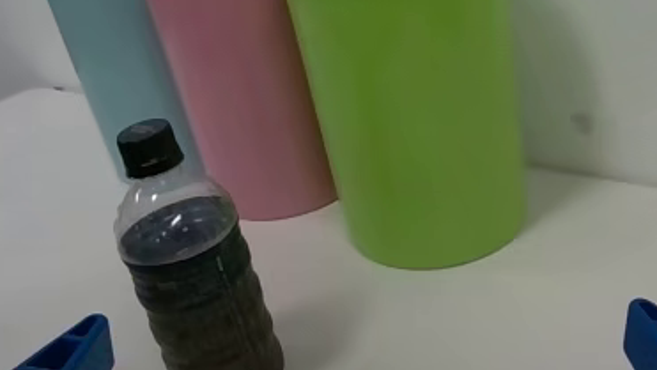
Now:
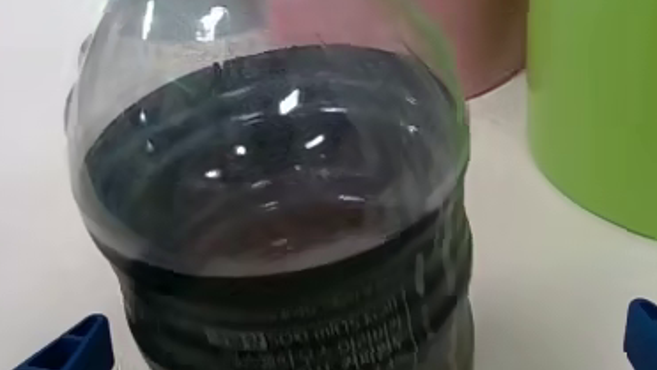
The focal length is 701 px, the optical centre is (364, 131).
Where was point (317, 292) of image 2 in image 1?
[187, 268]
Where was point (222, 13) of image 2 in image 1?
[155, 196]
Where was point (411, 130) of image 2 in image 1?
[210, 221]
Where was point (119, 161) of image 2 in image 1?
[131, 237]
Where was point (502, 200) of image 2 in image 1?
[327, 258]
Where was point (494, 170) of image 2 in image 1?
[327, 244]
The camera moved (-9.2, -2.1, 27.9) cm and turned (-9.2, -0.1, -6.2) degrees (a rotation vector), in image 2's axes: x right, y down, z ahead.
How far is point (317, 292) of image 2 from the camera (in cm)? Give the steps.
In image 1: (187, 268)
Lens distortion: small
Corrected for the turn = (187, 268) rotated by (9.2, 0.1, 6.2) degrees = (184, 135)
Disparity in y = 135 - 292 = -157 px
Pixels from centre = 135 - 131 = 4 px
Depth = (focal length * move down - pixels from centre * move ahead) / disparity = (701 * (-2.1) - 4 * 27.9) / (-157) = (-1472.1 - 111.6) / (-157) = -1583.7 / (-157) = 10.1 cm
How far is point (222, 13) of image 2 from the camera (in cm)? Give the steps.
In image 1: (155, 196)
Lens distortion: small
Corrected for the turn = (155, 196) rotated by (9.2, 0.1, 6.2) degrees = (157, 60)
Disparity in x = 157 - 222 = -65 px
Pixels from centre = 157 - 364 = -207 px
Depth = (focal length * move right - pixels from centre * move ahead) / disparity = (701 * (-9.2) - (-207) * 27.9) / (-65) = (-6449.2 - (-5775.3)) / (-65) = -673.9 / (-65) = 10.4 cm
